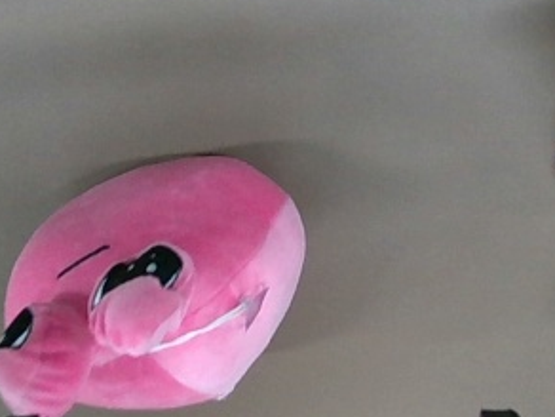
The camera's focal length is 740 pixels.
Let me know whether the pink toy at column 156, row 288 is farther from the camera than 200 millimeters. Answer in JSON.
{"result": true}
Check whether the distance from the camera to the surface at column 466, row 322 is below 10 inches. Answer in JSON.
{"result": false}
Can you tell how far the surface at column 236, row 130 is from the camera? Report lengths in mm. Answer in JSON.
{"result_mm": 500}
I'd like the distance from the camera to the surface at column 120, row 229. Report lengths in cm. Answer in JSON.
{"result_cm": 39.7}
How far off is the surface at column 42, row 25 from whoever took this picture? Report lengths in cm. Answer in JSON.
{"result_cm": 48.1}
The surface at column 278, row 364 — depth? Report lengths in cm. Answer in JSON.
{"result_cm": 55.8}
